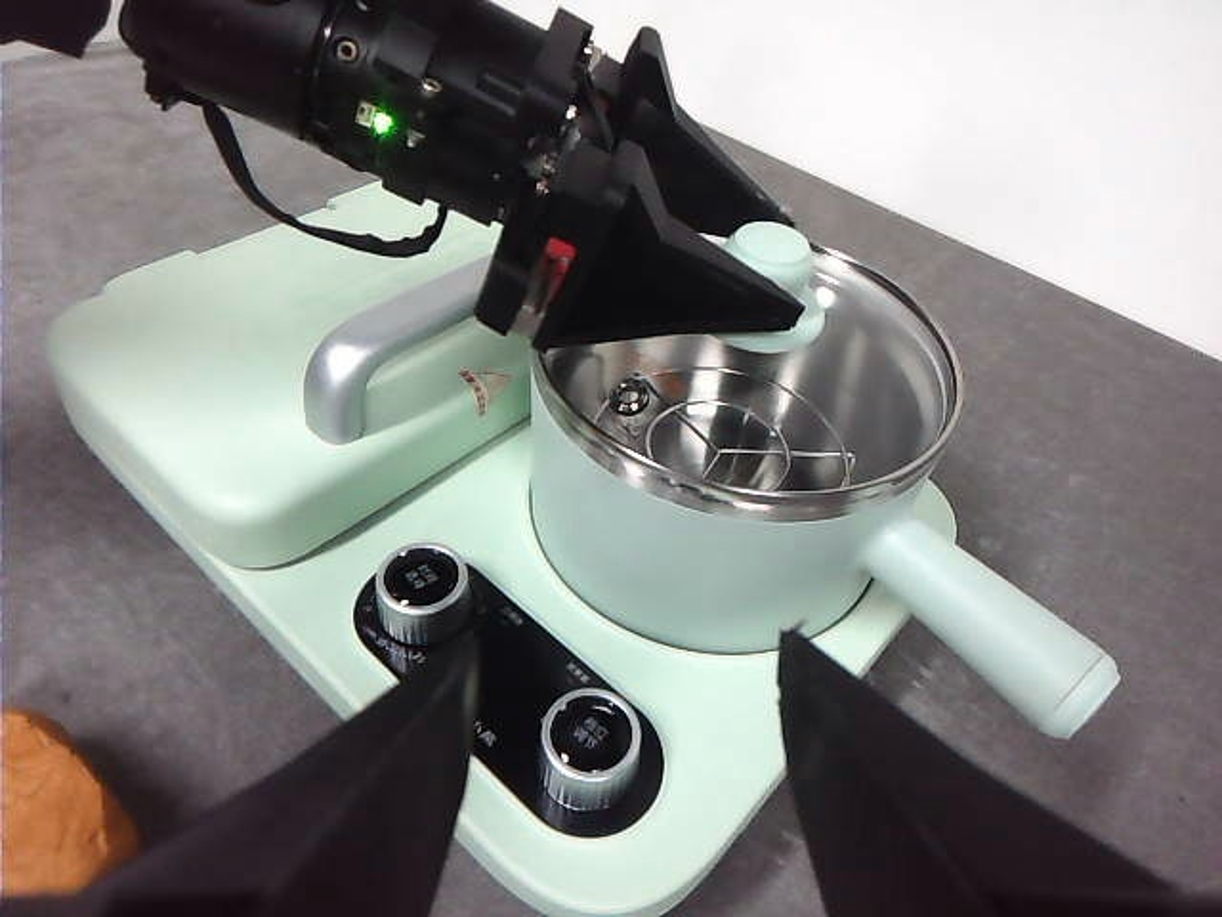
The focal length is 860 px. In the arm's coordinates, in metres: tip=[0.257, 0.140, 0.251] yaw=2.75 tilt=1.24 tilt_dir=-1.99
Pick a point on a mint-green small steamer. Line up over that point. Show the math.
Mint-green small steamer: pixel (707, 518)
Spot straight below the gripper: below the picture
Offset right in the picture ≈ 0.032 m
Offset up in the picture ≈ 0.121 m
Picture right, in the arm's axes = (cos(yaw), sin(yaw)) = (cos(2.75), sin(2.75)) = (-0.924, 0.382)
Picture up, in the arm's axes = (-sin(yaw), cos(yaw)) = (-0.382, -0.924)
Move = offset right * picture right + offset up * picture up = 0.032 * (-0.924, 0.382) + 0.121 * (-0.382, -0.924) = (-0.076, -0.100) m
Target = tip + move = (0.257, 0.140) + (-0.076, -0.100) = (0.181, 0.040) m
Length of the move = sqrt((-0.076)^2 + (-0.100)^2) = 0.126 m
Lined up already (within 0.02 m)? 0.126 >= 0.02, so no
